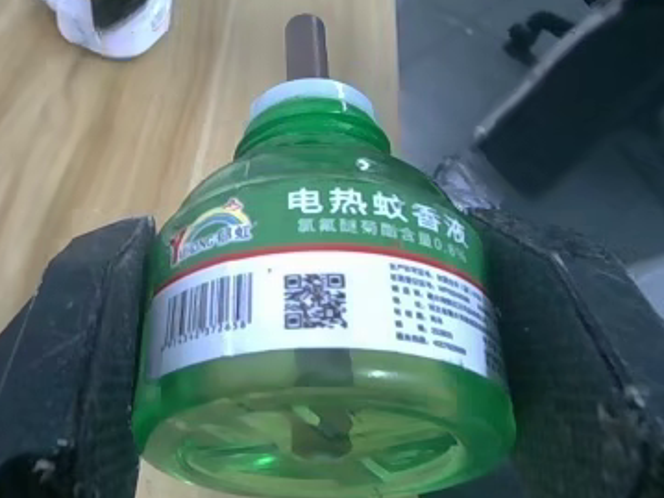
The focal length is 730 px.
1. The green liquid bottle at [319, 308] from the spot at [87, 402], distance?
2.2 cm.
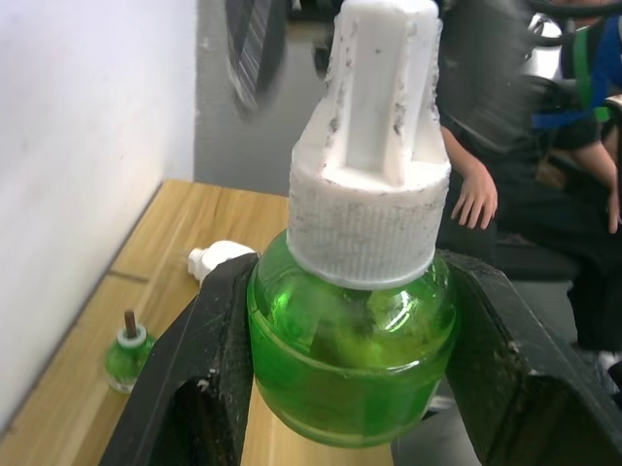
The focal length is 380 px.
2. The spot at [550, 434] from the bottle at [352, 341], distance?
3.3 cm.
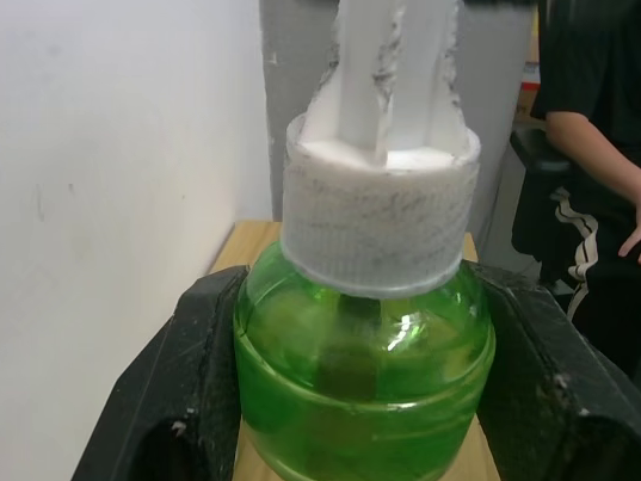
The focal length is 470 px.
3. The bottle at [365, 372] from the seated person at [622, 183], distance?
100.3 cm.
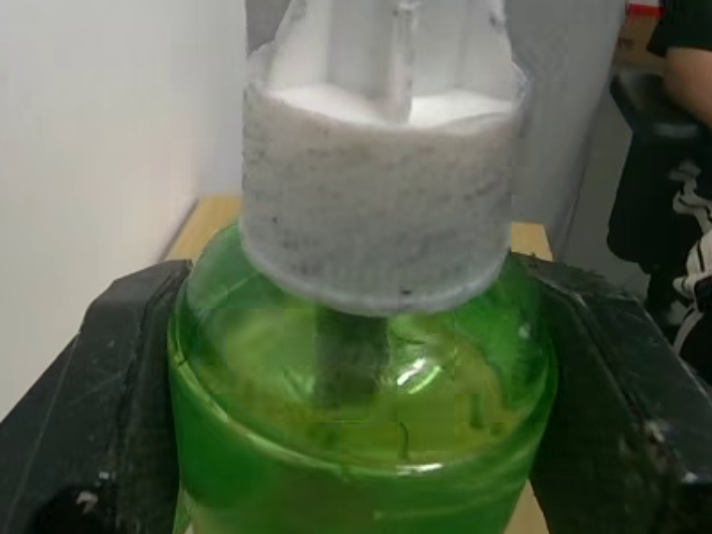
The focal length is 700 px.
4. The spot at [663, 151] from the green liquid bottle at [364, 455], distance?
97.2 cm.
